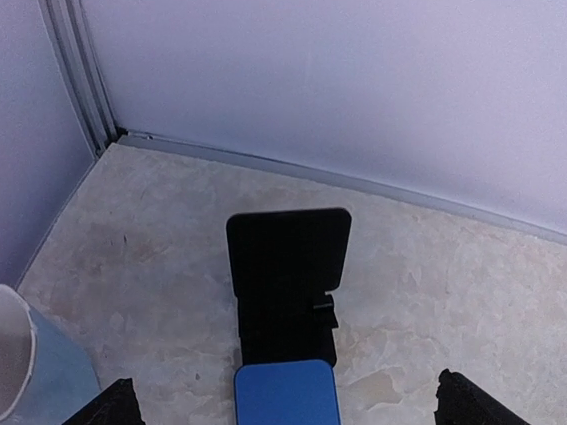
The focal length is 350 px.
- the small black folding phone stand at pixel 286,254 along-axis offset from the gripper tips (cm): 11.1
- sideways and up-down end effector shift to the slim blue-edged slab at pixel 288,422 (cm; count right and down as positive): [0.2, 12.9]
